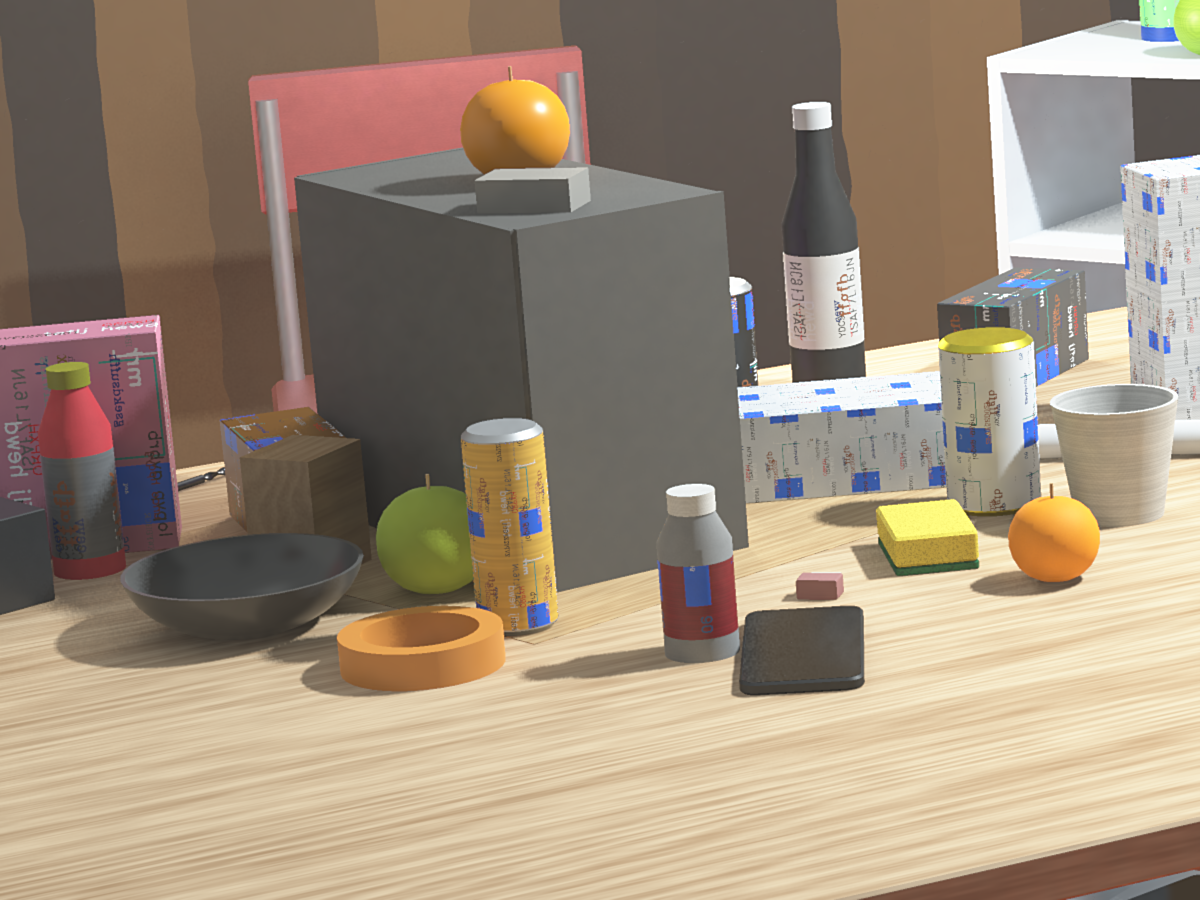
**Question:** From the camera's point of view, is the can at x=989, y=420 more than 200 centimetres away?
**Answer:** yes

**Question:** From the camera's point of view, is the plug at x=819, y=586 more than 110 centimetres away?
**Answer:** yes

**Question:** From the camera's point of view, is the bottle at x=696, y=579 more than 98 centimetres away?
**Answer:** yes

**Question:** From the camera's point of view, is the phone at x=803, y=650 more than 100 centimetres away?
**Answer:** yes

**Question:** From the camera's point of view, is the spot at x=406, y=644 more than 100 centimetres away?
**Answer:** yes

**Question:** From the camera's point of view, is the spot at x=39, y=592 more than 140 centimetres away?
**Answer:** yes

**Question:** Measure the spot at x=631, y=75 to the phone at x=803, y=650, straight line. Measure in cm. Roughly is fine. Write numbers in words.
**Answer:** three hundred twenty centimetres

